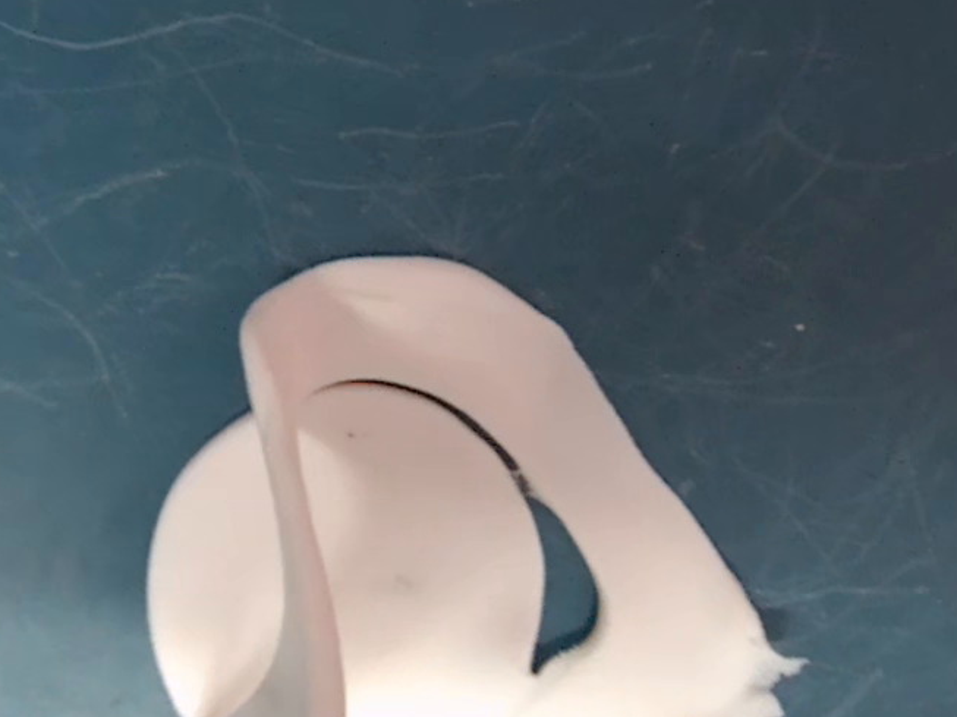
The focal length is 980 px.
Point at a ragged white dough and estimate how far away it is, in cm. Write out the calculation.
Pixel: (343, 593)
Endpoints: (179, 712), (631, 439)
Size in the image = sqrt((631 - 179)**2 + (712 - 439)**2) = 528 px
Real size ~ 8.4 cm
Depth = focal length * real size / size in the image = 980 * 8.4 / 528 = 15.6 cm
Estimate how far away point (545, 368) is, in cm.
16.0
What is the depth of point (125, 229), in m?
0.152
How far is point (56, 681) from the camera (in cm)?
15.5
